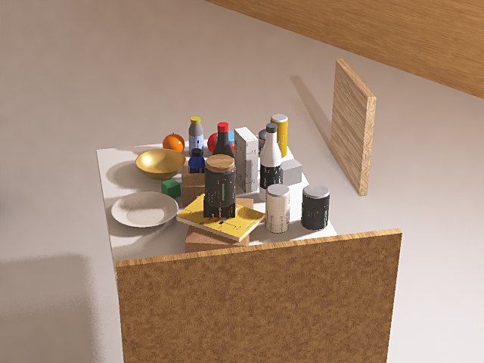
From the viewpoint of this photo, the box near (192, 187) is 2.44 m away.
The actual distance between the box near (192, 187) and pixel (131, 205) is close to 0.18 m.
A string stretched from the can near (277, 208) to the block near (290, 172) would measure 0.27 m.
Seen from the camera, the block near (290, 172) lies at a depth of 2.55 m.
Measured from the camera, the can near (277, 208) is 2.31 m away.
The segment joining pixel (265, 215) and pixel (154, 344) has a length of 0.57 m.
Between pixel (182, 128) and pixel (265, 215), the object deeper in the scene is pixel (182, 128).
